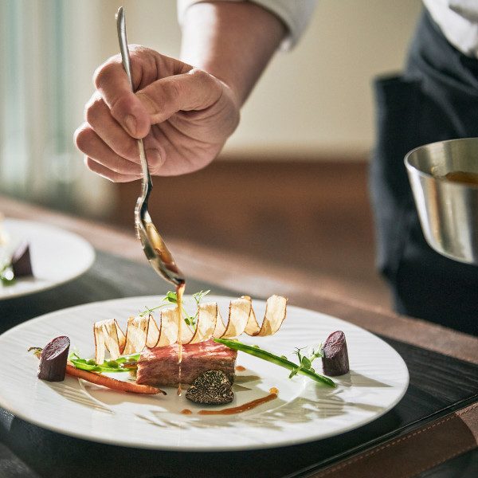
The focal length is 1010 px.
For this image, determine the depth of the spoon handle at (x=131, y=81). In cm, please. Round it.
roughly 71 centimetres
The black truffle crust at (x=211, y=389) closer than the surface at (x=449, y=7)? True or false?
true
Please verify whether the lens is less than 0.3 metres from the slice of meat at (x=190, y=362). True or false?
false
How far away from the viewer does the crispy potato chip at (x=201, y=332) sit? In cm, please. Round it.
roughly 70 centimetres
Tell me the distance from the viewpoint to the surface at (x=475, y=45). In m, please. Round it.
roughly 0.90 metres
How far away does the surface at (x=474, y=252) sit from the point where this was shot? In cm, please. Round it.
roughly 58 centimetres
